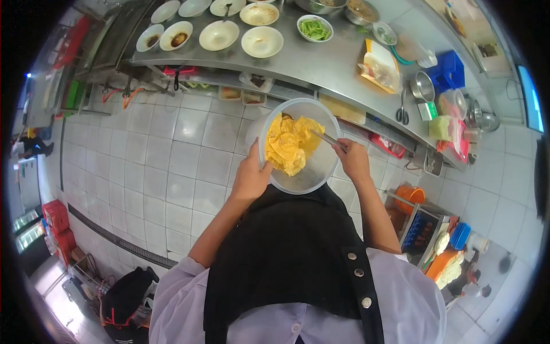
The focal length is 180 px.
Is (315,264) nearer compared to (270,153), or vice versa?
(315,264)

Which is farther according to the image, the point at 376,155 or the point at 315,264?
the point at 376,155

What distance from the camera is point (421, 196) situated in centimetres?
140.6

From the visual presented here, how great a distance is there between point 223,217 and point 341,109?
90.2 centimetres

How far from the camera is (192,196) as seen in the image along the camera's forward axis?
4.963ft

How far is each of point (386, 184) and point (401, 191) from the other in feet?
0.74

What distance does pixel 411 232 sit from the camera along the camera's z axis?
1.16m

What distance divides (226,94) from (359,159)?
1.08 m

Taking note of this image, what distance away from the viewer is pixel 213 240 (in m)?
0.38

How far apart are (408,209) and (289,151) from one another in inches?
61.51

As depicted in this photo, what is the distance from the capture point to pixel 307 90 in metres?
0.92

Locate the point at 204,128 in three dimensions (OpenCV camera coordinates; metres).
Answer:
(-0.655, -0.445, 1.409)

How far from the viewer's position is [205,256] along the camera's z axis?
363 mm

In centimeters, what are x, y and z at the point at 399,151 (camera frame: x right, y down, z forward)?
(110.0, -24.7, 133.4)

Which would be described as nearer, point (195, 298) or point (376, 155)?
point (195, 298)

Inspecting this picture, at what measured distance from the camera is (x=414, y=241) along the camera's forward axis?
3.740 ft

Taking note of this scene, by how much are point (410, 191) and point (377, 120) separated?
46.46 inches

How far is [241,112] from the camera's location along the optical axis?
1.39 m

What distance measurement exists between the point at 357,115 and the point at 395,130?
360 mm

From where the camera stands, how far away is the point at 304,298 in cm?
17.0

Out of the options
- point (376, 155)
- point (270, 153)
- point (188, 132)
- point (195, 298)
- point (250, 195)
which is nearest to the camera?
point (195, 298)

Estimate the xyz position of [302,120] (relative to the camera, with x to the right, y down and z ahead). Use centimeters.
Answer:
(8.6, -21.0, 61.3)

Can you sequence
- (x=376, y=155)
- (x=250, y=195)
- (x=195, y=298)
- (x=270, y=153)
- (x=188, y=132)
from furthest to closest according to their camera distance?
(x=376, y=155) > (x=188, y=132) > (x=270, y=153) > (x=250, y=195) > (x=195, y=298)
